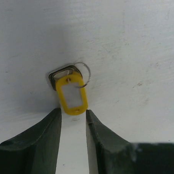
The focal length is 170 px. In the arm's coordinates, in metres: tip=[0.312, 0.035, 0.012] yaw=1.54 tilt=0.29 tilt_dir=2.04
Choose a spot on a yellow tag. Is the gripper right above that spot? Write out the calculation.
Yellow tag: pixel (72, 95)
Going straight down, the gripper lands at: (73, 111)
Offset right in the picture ≈ 0.000 m
Offset up in the picture ≈ 0.019 m
Picture right, in the arm's axes = (cos(yaw), sin(yaw)) = (cos(1.54), sin(1.54)) = (0.031, 1.000)
Picture up, in the arm's axes = (-sin(yaw), cos(yaw)) = (-1.000, 0.031)
Move = offset right × picture right + offset up × picture up = 0.000 × (0.031, 1.000) + 0.019 × (-1.000, 0.031) = (-0.019, 0.001) m
New position = tip + move = (0.312, 0.035) + (-0.019, 0.001) = (0.293, 0.036) m
Length of the move = √((-0.019)² + 0.001²) = 0.019 m
Lined up (within 0.02 m)? 0.019 < 0.02, so yes
